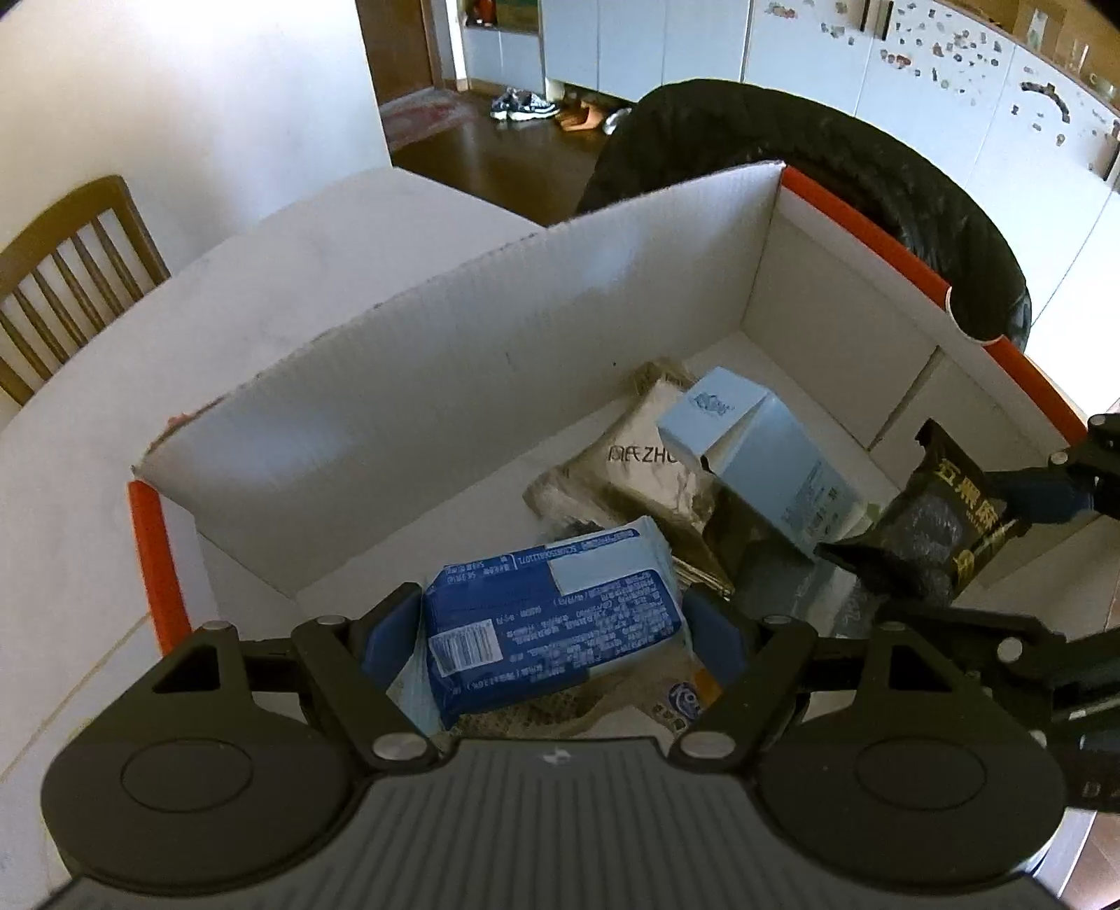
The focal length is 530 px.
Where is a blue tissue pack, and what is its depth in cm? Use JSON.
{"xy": [515, 627], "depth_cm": 13.4}
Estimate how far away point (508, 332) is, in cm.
18.2
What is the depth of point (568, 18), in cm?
160.1
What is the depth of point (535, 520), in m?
0.228
